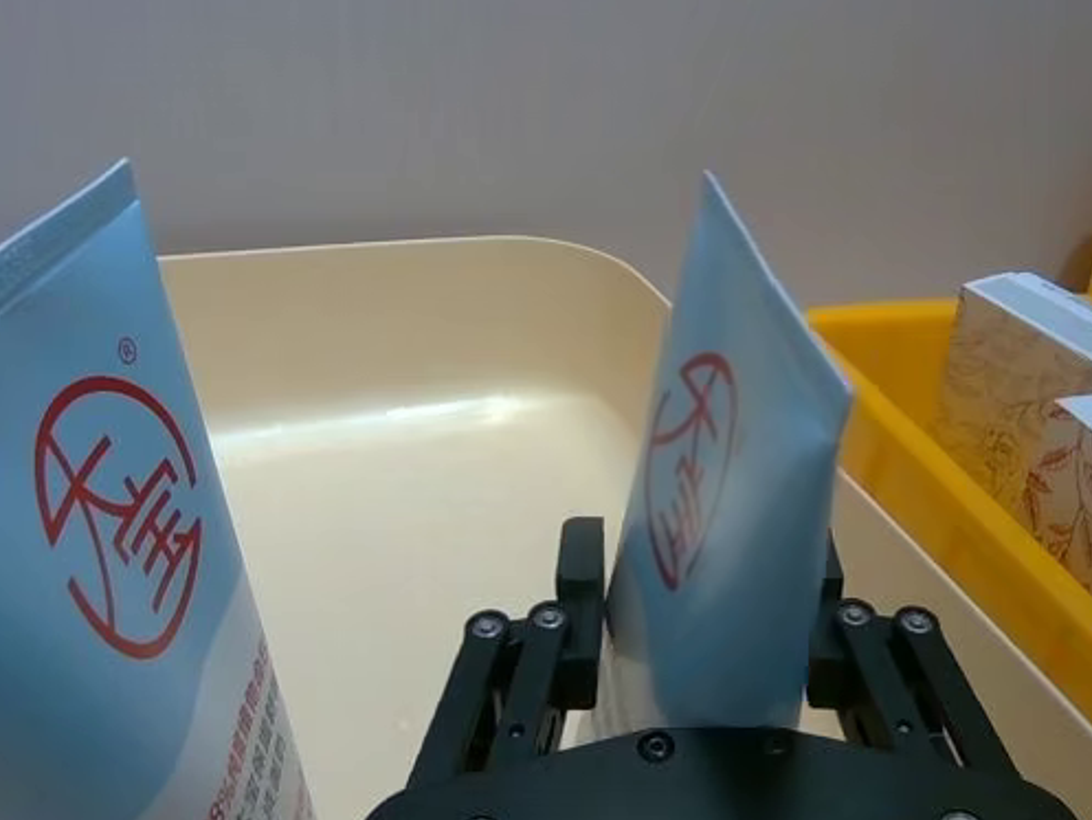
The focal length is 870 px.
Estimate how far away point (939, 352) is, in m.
0.388
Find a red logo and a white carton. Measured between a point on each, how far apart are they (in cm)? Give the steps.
Red logo: at (113, 489), depth ≈ 11.2 cm
White carton: at (1031, 341), depth ≈ 30.0 cm
Gap in the image plane ≈ 20.1 cm
Depth gap = 30.0 − 11.2 = 18.8 cm
Total distance = √(gap in the image plane² + depth gap²) = √(20.1² + 18.8²) = 27.5 cm
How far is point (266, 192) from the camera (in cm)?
33.6
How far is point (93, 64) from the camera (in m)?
0.293
